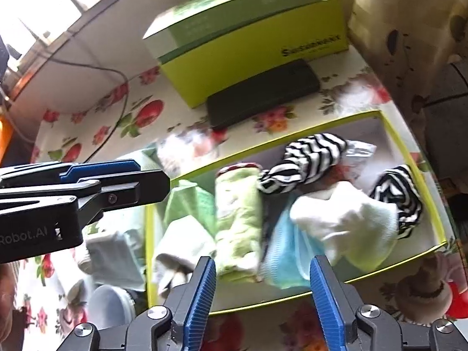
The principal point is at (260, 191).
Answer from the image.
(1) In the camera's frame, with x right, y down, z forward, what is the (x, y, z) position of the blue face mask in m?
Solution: [0.021, 0.059, 0.212]
